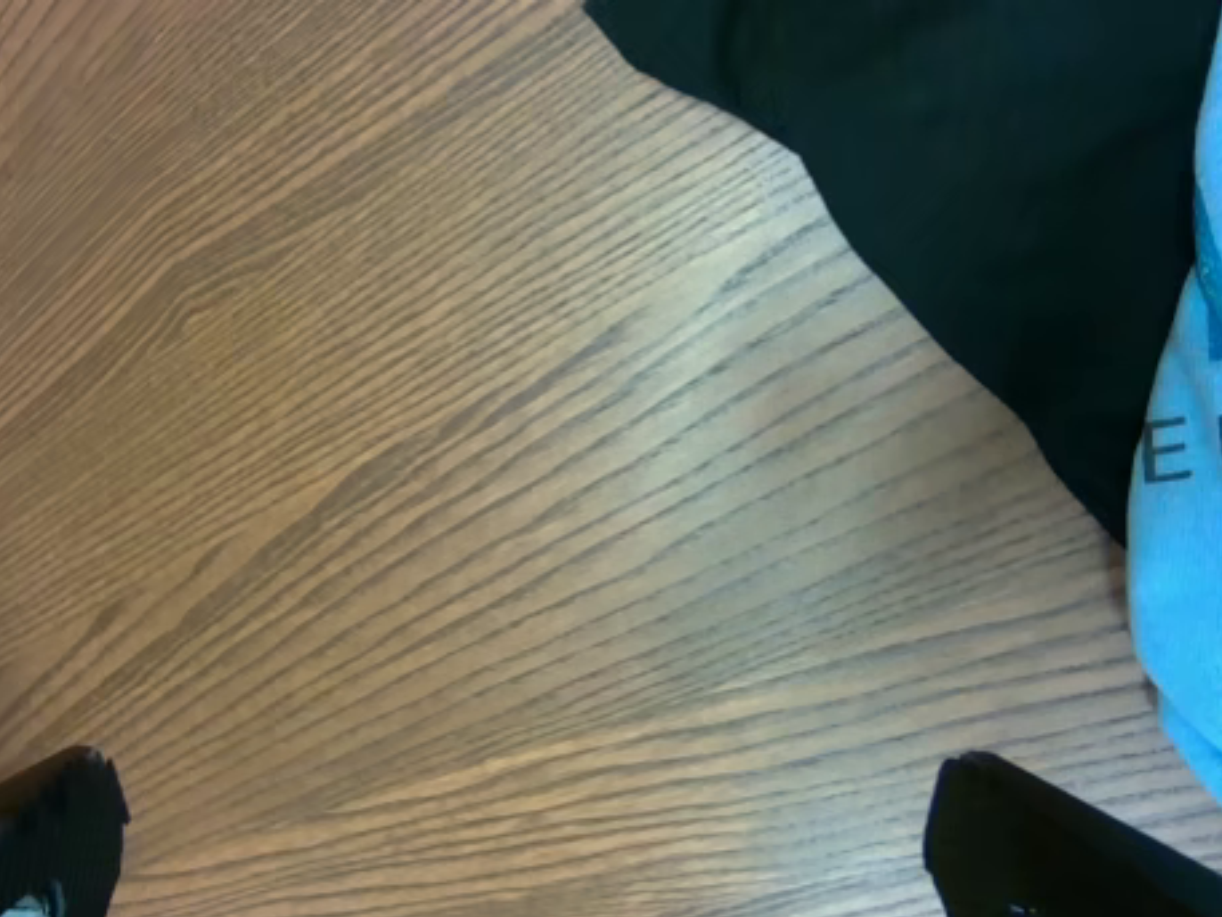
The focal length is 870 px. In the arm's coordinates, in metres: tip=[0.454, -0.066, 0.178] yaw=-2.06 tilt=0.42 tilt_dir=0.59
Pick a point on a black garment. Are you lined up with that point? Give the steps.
Black garment: pixel (988, 118)
Going straight down, the gripper lands at: (753, 462)
Gap right in the picture: about 0.051 m
Gap up in the picture: about 0.092 m
Picture right, in the arm's axes = (cos(yaw), sin(yaw)) = (cos(-2.06), sin(-2.06)) = (-0.470, -0.883)
Picture up, in the arm's axes = (-sin(yaw), cos(yaw)) = (0.883, -0.470)
Move = gap right * picture right + gap up * picture up = 0.051 * (-0.470, -0.883) + 0.092 * (0.883, -0.470) = (0.057, -0.088) m
Target = tip + move = (0.454, -0.066) + (0.057, -0.088) = (0.511, -0.154) m
Length of the move = sqrt(0.057^2 + (-0.088)^2) = 0.105 m
Lined up (within 0.02 m)? 0.105 >= 0.02, so no
